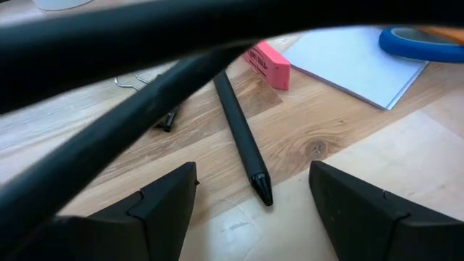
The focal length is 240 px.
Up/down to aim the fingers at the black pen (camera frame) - Up.
